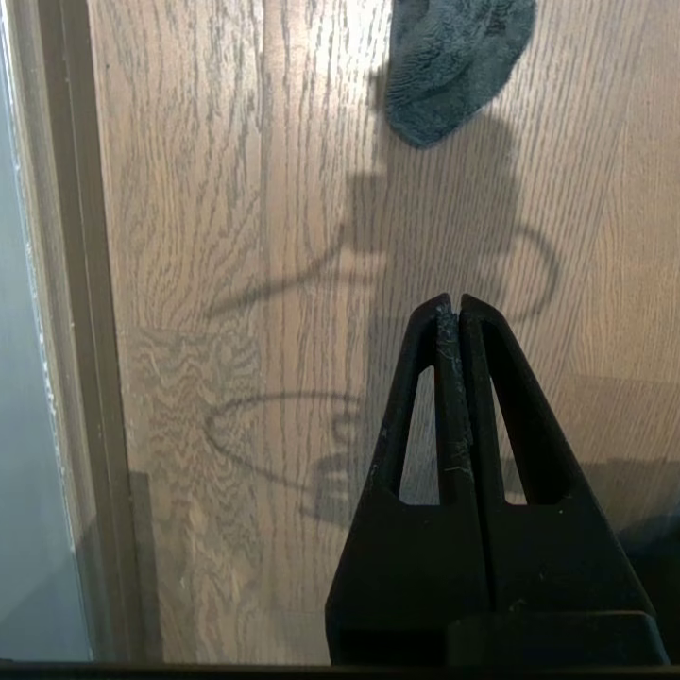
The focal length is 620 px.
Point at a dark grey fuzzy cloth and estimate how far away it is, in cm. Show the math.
Pixel: (459, 39)
Edges: (388, 74), (509, 74)
Apparent span = 509 - 388 = 121 px
Real span: about 8.3 cm
Depth = focal length * real span / apparent span = 620 * 8.3 / 121 = 42.5 cm
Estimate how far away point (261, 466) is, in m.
0.555
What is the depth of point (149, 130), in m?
0.437
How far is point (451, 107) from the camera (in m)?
0.423
